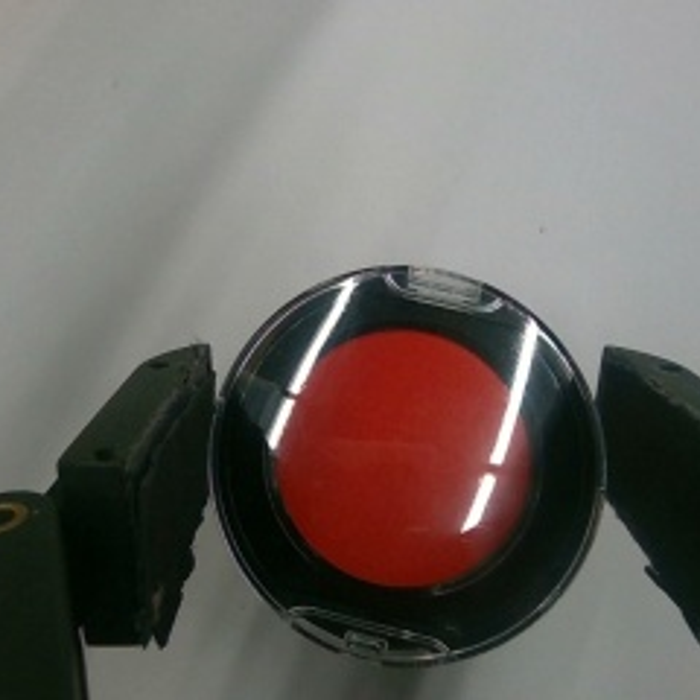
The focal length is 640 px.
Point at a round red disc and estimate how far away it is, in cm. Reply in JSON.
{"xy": [403, 444], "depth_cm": 8.4}
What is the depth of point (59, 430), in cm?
14.7
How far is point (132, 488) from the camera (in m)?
0.066
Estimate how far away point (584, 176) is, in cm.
17.3
